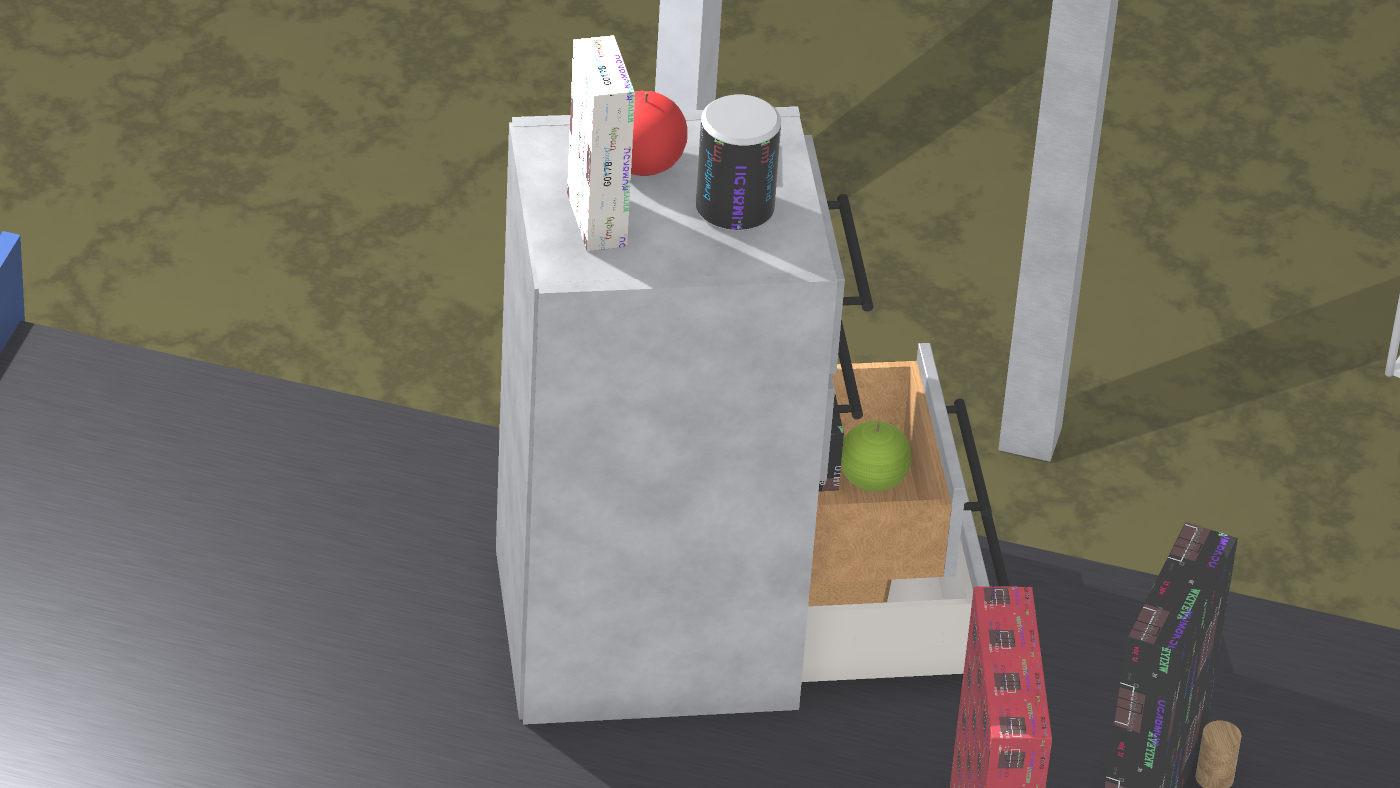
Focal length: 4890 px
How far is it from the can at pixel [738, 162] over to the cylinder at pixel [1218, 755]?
Best guess: 79 cm.
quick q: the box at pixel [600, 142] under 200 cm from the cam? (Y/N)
N
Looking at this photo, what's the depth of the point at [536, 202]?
458 cm, roughly.
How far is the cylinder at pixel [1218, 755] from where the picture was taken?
I'd estimate 479 cm.
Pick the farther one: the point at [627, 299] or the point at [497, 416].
Looks like the point at [497, 416].
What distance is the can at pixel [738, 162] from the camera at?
The depth is 450 cm.
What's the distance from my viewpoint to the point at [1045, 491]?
Approximately 642 cm.
